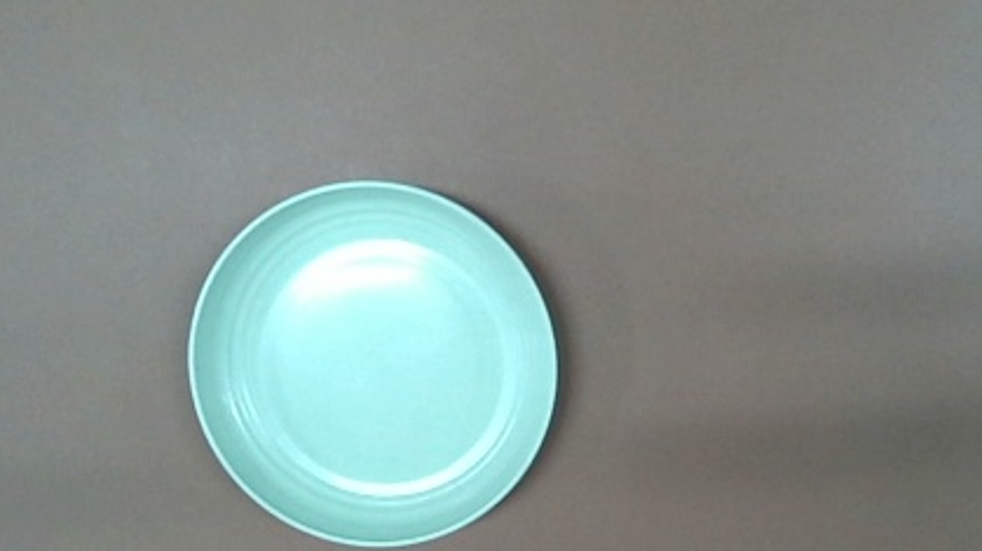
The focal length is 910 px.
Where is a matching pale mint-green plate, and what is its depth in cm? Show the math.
Position in the image: (376, 369)
Edge pixels: (191, 364), (556, 364)
Size in pixels = 556 - 191 = 365 px
True size ~ 19.8 cm
Depth = focal length * true size / size in pixels = 910 * 19.8 / 365 = 49.4 cm
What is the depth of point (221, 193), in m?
0.499
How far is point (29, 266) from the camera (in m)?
0.507
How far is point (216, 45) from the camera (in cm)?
48.7
